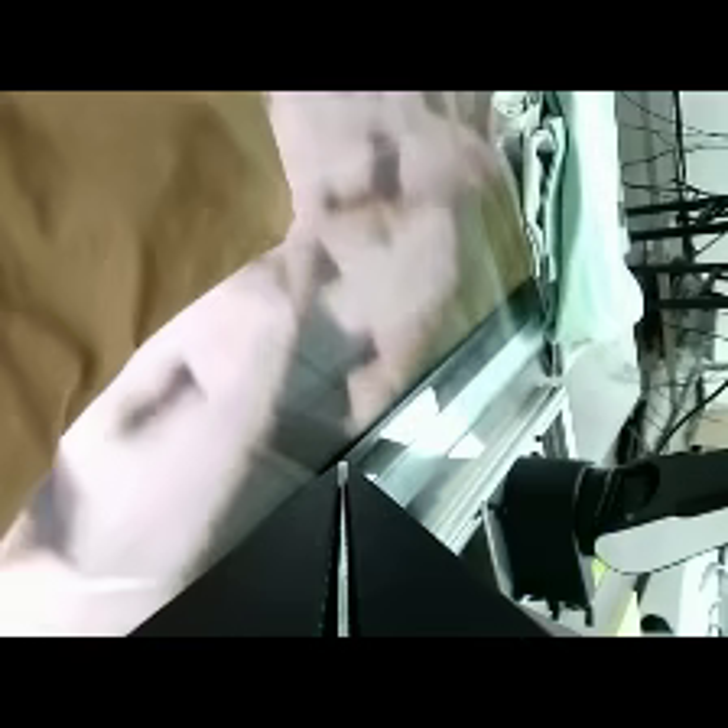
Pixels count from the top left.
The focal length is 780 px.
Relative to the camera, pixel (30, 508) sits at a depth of 36.1 cm.
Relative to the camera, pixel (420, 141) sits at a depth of 64.6 cm.
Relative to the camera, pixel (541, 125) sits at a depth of 79.9 cm.
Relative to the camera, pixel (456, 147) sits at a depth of 69.9 cm.
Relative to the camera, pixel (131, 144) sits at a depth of 39.2 cm.
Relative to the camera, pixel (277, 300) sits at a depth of 50.4 cm.
